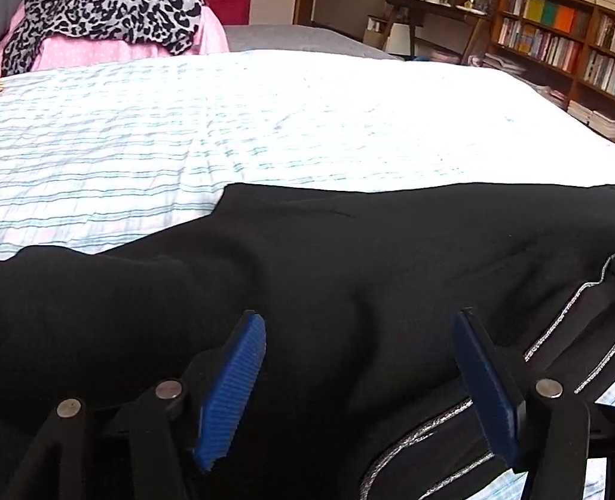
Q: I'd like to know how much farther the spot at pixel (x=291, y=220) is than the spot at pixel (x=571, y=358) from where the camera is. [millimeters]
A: I'd say 81 millimetres.
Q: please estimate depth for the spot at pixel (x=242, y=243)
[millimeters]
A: Roughly 231 millimetres.
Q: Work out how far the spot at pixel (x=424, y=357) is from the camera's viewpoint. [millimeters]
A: Roughly 175 millimetres from the viewpoint.
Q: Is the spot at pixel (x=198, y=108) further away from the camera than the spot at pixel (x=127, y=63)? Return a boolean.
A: False
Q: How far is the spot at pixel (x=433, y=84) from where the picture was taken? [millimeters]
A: Maybe 667 millimetres.
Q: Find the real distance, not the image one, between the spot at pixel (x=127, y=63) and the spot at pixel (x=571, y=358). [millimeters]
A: Just about 765 millimetres.
